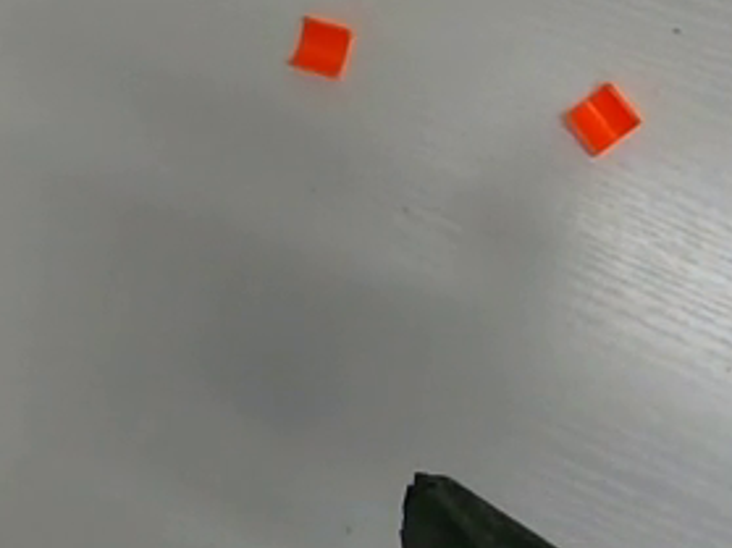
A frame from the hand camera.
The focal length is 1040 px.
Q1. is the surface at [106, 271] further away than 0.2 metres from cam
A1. yes

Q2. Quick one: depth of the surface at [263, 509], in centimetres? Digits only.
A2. 34.9

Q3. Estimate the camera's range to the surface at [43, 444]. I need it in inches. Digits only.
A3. 14.1

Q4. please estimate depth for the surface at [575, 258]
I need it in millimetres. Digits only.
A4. 332

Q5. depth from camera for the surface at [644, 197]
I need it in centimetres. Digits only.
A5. 32.8

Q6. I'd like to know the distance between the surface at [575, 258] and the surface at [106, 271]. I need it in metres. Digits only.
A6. 0.155

